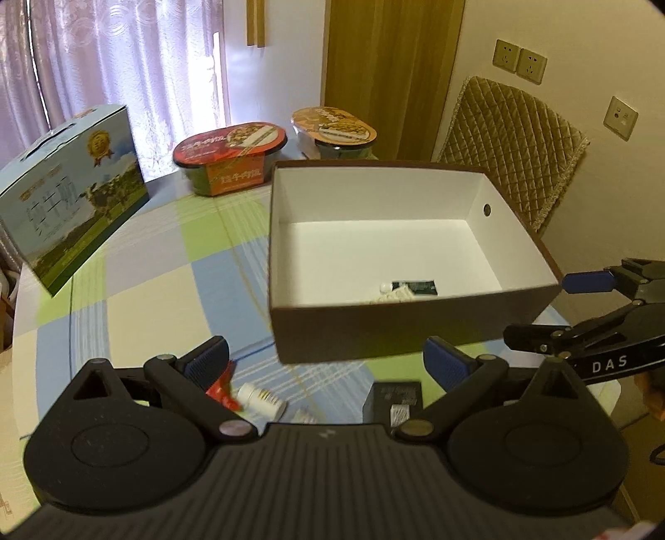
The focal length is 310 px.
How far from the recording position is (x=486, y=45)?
65.7cm

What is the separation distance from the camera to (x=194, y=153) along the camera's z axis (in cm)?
48.0

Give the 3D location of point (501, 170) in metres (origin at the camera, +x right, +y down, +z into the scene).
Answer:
(0.526, -0.285, 0.782)

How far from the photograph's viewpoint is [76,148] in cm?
32.5

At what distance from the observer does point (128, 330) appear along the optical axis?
349 mm

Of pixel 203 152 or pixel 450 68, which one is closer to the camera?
pixel 203 152

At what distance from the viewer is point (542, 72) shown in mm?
554

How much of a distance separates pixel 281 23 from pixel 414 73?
421mm

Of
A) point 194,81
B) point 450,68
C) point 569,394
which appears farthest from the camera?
point 194,81

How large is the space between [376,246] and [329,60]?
1.588 feet

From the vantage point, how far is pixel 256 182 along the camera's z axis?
55.8cm

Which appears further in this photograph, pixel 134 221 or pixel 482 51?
pixel 482 51

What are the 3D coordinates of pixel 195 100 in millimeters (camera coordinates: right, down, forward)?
(-600, -770, 1191)

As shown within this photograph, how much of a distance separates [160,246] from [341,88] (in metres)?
0.572

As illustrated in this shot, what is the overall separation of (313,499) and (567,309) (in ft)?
3.259

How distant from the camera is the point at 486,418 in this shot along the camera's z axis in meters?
0.059

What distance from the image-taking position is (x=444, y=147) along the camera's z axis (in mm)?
929

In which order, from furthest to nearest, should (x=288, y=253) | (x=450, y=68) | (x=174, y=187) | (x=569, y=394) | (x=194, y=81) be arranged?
(x=194, y=81), (x=450, y=68), (x=174, y=187), (x=288, y=253), (x=569, y=394)

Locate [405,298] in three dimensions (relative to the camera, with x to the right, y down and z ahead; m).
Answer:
(0.105, 0.041, 0.391)

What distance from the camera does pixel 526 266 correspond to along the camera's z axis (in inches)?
14.06

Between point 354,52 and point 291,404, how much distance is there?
756 millimetres

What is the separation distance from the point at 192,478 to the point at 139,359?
359 mm

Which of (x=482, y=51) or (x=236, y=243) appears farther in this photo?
(x=482, y=51)
